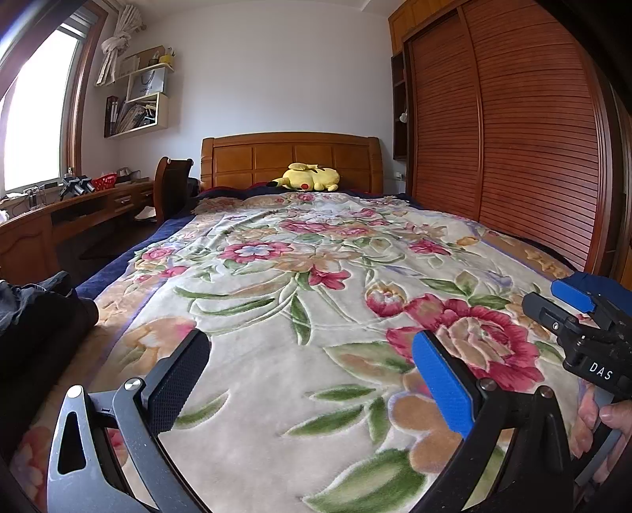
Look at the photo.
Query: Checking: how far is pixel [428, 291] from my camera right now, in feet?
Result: 1.5 ft
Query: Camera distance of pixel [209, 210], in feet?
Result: 4.1 ft
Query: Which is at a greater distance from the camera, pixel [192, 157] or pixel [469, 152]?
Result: pixel [192, 157]
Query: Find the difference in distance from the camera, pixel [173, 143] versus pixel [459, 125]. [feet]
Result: 1.9 ft
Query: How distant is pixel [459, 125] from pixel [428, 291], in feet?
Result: 3.7 ft
